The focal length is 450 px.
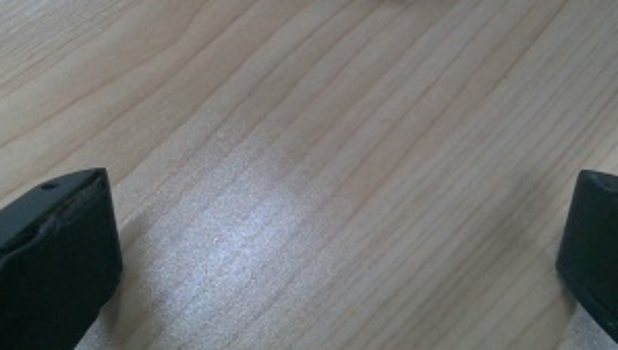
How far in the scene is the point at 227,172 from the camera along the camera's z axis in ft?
0.349

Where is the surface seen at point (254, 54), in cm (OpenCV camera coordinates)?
(-1.5, -3.2, 12.1)

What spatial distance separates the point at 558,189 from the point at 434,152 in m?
0.031

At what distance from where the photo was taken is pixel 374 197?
10.5cm

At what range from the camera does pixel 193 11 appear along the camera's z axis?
5.00 inches

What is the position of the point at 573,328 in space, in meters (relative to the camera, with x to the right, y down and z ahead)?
(0.056, 0.032, 0.093)

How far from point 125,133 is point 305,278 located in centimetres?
5.7

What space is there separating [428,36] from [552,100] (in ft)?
0.121

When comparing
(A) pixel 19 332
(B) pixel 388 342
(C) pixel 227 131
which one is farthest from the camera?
(C) pixel 227 131

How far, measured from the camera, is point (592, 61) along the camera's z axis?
0.402 ft

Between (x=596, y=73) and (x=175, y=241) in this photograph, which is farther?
(x=596, y=73)

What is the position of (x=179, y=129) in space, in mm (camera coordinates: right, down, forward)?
(-32, -11, 111)

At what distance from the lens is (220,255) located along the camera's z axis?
0.322ft

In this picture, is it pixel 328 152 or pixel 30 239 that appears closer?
pixel 30 239

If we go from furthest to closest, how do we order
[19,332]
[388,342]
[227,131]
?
[227,131] → [388,342] → [19,332]

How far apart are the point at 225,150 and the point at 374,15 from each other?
2.27 inches

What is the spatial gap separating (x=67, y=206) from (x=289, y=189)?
48mm

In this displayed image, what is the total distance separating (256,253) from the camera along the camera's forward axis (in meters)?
0.099

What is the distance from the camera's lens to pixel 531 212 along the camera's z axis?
10.4 centimetres

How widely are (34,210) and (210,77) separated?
0.061 metres

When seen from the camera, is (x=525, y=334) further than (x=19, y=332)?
Yes

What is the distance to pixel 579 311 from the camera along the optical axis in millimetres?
95

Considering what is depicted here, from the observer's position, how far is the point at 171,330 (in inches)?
3.60
